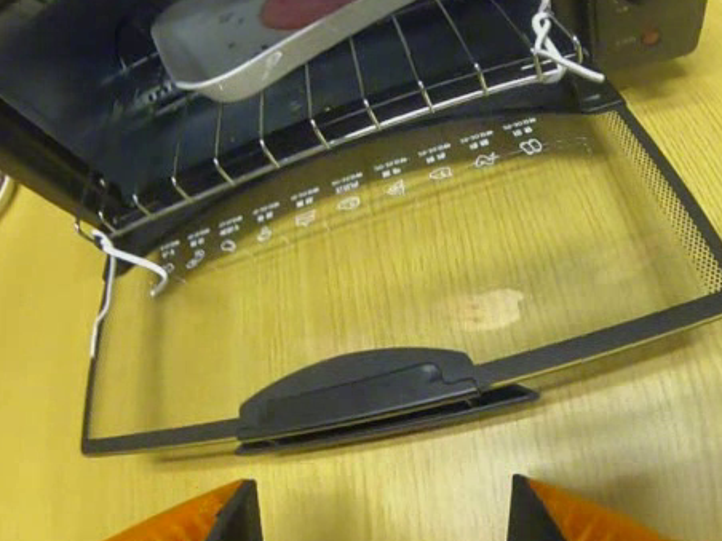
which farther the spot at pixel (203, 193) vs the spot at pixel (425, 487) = spot at pixel (203, 193)
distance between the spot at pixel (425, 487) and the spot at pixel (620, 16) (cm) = 23.5
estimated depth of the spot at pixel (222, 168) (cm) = 24.2
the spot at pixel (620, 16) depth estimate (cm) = 17.3
